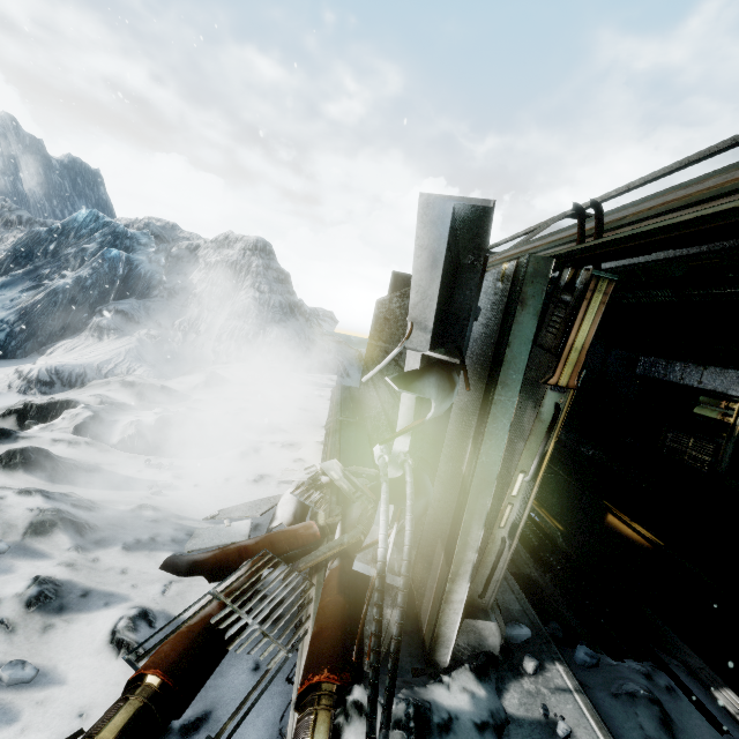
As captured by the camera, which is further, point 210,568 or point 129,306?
point 129,306

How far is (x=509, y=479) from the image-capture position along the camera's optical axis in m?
2.24

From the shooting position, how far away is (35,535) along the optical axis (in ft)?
9.46

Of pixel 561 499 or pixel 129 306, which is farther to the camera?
pixel 129 306

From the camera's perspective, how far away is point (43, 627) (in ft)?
7.61

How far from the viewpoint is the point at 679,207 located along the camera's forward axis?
60.9 inches

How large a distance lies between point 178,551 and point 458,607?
8.09ft

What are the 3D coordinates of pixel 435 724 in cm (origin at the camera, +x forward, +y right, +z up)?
(196, 35, -189)

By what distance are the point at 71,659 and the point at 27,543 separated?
3.59ft

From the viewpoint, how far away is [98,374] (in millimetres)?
9602

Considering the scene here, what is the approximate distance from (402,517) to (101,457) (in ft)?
14.7

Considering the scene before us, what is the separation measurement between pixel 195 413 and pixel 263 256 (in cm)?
1016

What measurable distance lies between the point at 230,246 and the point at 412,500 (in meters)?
16.2

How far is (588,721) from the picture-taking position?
2307 millimetres

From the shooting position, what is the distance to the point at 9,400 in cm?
827

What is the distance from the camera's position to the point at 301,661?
7.97 feet

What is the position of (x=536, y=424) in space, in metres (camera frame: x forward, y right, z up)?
(2.11, 0.95, -0.31)

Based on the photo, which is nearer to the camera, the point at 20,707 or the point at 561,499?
the point at 20,707

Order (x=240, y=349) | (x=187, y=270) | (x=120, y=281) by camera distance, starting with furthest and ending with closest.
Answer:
(x=187, y=270) > (x=120, y=281) > (x=240, y=349)

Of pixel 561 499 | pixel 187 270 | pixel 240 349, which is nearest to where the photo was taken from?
pixel 561 499

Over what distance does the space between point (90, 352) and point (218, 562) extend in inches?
406

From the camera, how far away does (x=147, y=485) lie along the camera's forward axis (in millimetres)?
4523

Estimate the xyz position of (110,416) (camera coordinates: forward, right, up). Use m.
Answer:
(5.69, -3.99, -0.72)
